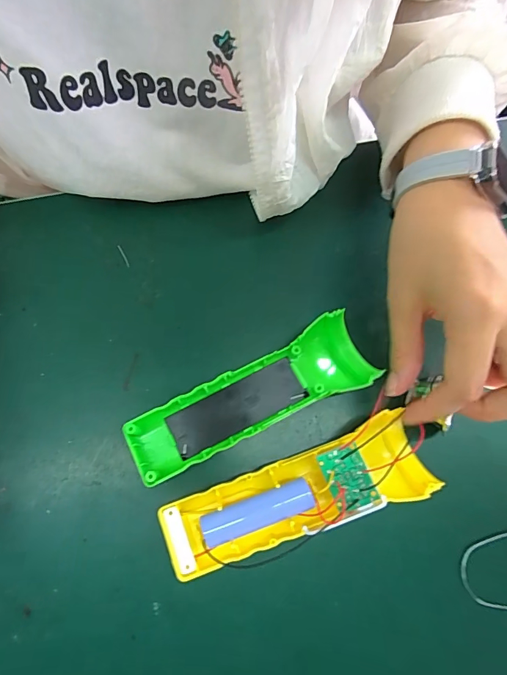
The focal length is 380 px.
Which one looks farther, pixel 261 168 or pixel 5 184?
pixel 5 184

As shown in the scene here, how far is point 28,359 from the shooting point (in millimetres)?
252

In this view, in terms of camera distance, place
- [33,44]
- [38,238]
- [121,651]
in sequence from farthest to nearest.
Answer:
[38,238] > [121,651] > [33,44]

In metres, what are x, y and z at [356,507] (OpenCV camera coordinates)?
(0.057, 0.098, 0.227)

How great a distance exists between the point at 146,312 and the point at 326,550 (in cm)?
19.7

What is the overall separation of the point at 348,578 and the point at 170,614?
0.11 m

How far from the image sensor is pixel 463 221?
210 millimetres

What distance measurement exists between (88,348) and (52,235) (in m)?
0.10

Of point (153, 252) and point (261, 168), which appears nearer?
point (261, 168)

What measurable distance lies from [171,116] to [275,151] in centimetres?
7.2

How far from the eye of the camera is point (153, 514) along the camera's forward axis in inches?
9.35

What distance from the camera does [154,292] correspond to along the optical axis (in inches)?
10.86

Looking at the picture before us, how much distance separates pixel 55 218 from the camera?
28.7cm

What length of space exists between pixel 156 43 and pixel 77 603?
315mm

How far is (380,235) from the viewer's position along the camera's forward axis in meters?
0.30

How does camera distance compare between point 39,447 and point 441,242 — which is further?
point 39,447

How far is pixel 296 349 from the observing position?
25.4 centimetres

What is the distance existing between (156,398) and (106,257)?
113 mm

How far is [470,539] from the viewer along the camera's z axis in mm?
252

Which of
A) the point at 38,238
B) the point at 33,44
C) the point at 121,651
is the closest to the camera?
the point at 33,44

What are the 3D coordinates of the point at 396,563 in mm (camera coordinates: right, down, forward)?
(86, 139, 245)

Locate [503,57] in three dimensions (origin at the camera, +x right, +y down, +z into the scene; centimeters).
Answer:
(14.5, -16.5, 24.6)

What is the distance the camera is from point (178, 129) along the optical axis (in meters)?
0.24
